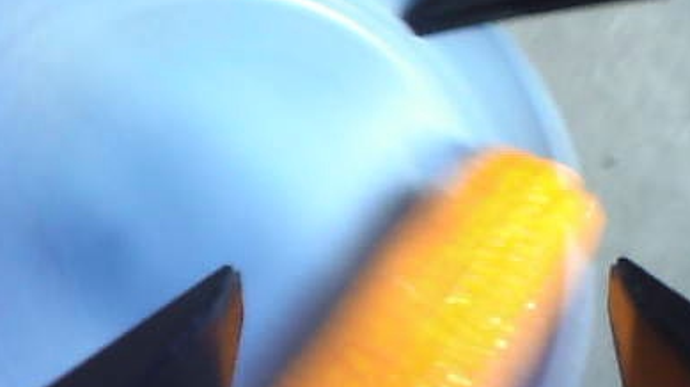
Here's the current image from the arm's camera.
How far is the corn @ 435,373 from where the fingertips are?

11.2 cm

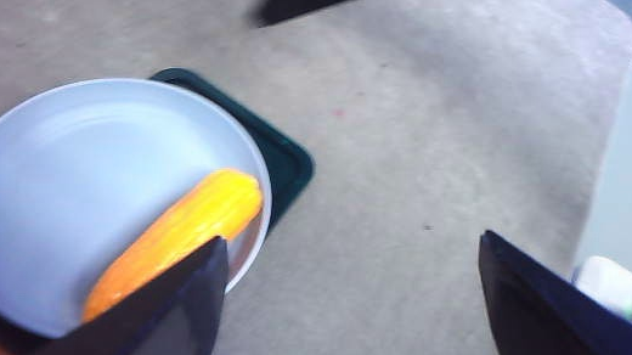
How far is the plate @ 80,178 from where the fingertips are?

35.4 cm

